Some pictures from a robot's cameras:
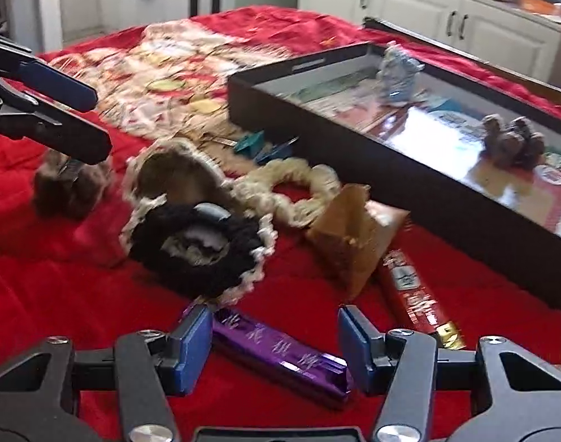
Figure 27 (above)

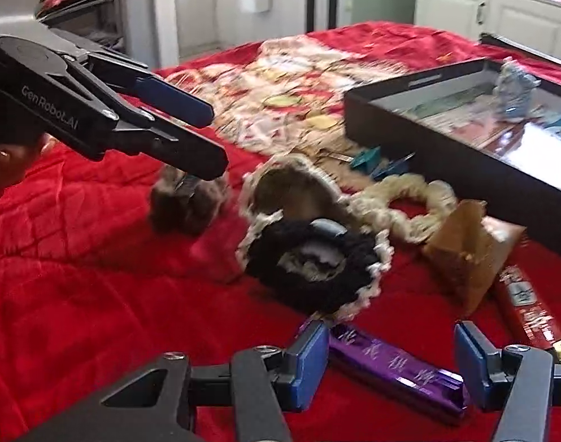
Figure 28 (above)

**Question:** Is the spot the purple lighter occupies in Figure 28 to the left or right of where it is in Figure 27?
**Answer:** Right

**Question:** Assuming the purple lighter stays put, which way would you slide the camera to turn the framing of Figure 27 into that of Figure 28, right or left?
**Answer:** Left

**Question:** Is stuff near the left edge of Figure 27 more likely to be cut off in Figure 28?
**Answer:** No

